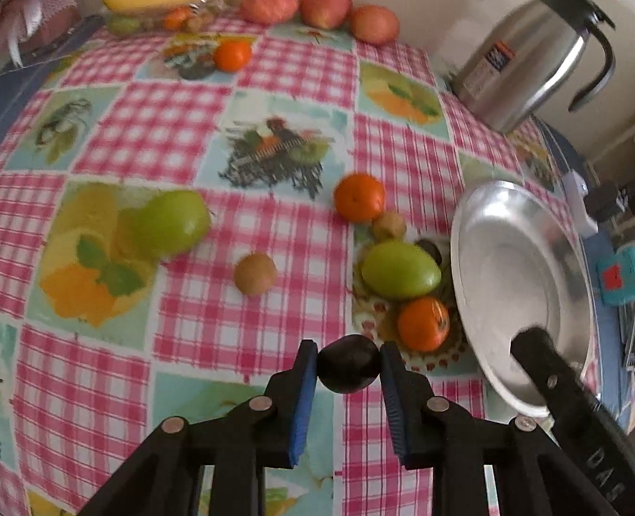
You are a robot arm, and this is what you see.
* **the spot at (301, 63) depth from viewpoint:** 10.9 inches.
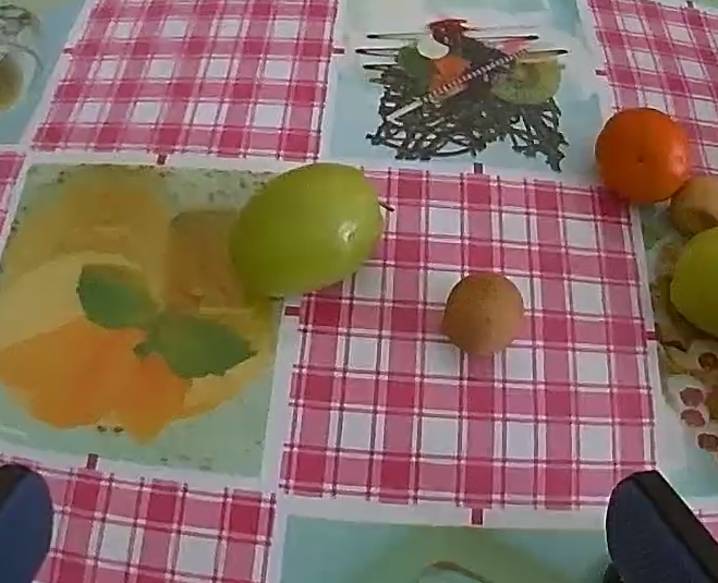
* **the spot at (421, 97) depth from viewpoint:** 10.4 inches.
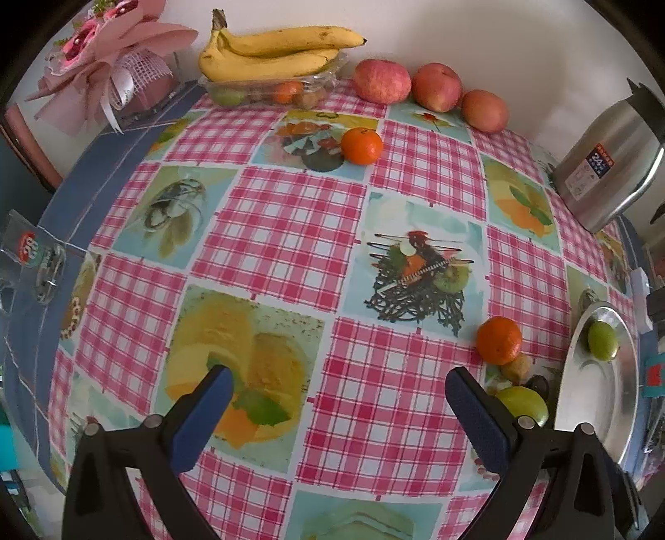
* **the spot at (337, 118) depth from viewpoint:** 9.9 inches.
